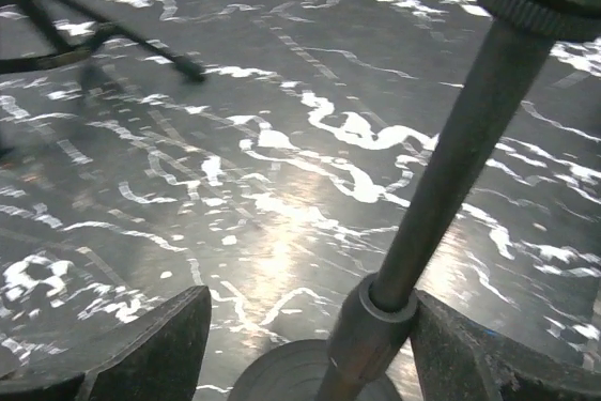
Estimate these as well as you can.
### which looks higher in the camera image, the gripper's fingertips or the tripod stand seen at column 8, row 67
In the camera image, the tripod stand seen at column 8, row 67 appears higher than the gripper's fingertips.

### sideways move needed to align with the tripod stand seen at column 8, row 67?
The lateral offset of the tripod stand seen at column 8, row 67 from the gripper fingertips is 198 mm left.

